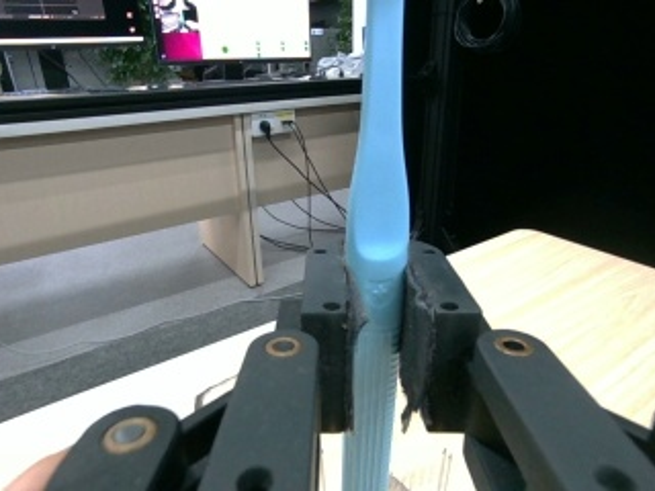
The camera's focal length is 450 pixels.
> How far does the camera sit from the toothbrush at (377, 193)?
About 8.7 cm.
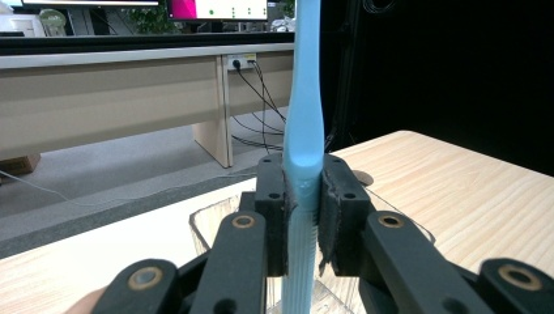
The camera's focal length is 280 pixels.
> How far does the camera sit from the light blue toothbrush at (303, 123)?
About 8.9 cm.
